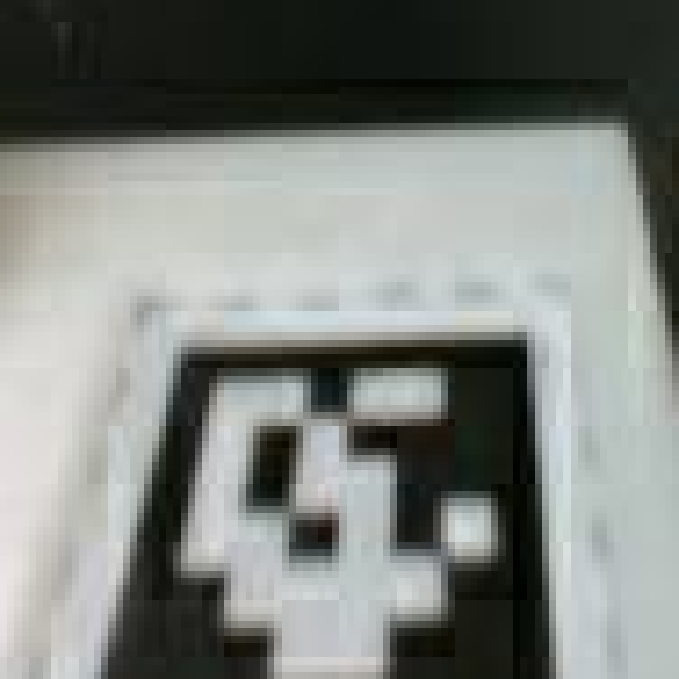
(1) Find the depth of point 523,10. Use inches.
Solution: 5.0 inches
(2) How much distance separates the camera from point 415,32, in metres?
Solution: 0.130 metres
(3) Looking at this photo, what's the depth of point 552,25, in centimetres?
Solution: 12.8 centimetres
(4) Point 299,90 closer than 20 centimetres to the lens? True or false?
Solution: true
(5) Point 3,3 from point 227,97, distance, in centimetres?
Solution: 2.6 centimetres
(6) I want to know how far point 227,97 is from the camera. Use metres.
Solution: 0.134 metres
